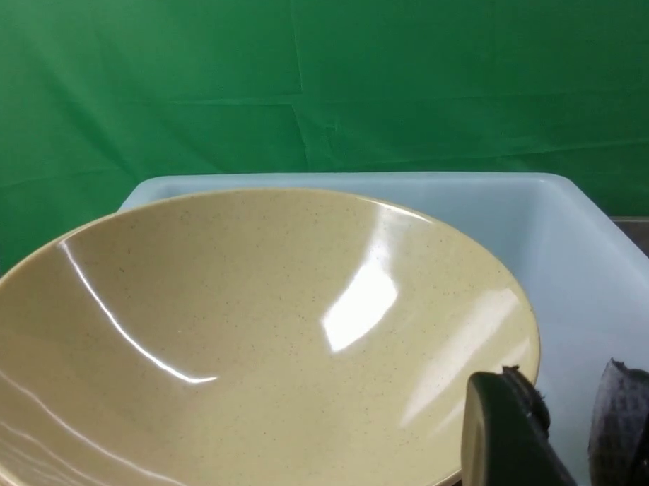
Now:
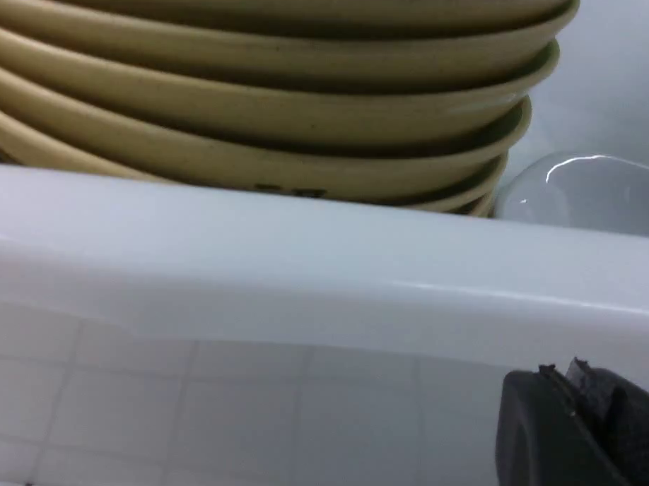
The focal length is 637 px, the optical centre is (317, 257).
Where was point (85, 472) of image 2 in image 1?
out of view
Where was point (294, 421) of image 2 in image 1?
out of view
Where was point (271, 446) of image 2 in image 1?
out of view
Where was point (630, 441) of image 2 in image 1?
on the gripper
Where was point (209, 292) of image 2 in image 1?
out of view
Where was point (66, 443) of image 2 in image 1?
out of view
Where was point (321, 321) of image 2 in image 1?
out of view
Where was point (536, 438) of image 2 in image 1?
on the gripper
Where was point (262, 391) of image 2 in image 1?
out of view
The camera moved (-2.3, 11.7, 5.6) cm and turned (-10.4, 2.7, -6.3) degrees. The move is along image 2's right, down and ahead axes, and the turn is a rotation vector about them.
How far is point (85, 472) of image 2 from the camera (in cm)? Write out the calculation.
Same point in image 1: out of view, so can't triangulate
Depth: about 20.2 cm
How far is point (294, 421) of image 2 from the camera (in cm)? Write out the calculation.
Same point in image 1: out of view, so can't triangulate
Depth: about 17.3 cm
